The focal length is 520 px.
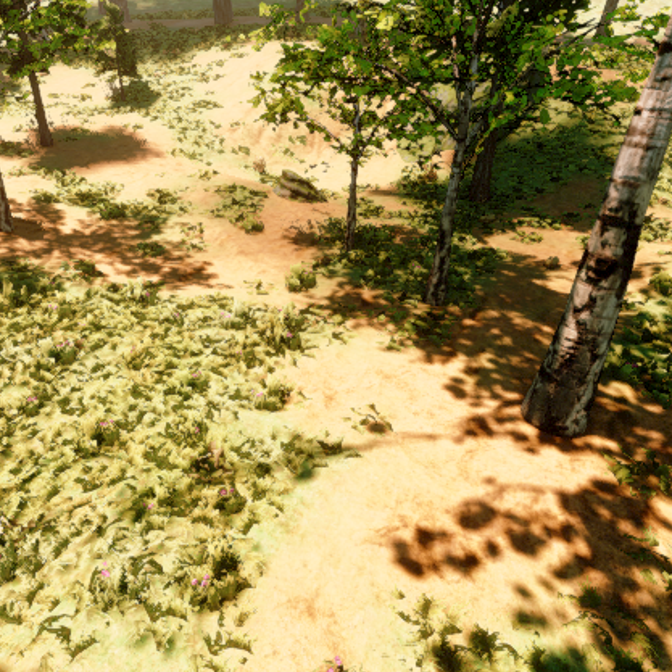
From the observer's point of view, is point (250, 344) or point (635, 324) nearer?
point (250, 344)

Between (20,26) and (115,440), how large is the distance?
9.75 m

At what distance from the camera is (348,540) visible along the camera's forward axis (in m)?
5.62

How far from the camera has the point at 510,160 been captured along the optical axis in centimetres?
1951

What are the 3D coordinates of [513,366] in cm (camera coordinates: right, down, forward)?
(287, 50, 902)

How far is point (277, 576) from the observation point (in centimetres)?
516

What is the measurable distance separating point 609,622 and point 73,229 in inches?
519

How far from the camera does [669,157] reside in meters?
18.3

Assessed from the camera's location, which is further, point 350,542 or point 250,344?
point 250,344

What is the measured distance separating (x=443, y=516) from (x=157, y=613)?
3.30 meters

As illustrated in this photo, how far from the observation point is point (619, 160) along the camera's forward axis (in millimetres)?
6201

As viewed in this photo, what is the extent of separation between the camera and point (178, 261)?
12.2 metres

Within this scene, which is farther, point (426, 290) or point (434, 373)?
point (426, 290)

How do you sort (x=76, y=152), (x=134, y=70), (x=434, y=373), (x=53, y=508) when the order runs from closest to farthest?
(x=53, y=508) → (x=434, y=373) → (x=76, y=152) → (x=134, y=70)

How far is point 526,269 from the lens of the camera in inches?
498

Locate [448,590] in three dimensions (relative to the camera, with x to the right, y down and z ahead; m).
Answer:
(1.09, 2.55, 5.39)

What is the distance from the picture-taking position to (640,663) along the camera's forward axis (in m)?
5.16

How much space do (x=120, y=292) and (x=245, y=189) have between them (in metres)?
6.74

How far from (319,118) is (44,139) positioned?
1063 cm

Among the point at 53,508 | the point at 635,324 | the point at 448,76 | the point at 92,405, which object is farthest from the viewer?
the point at 635,324

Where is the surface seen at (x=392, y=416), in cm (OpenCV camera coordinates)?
(76, 116, 761)

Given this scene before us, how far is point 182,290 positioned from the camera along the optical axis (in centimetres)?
1090

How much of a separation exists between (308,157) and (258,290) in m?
11.7
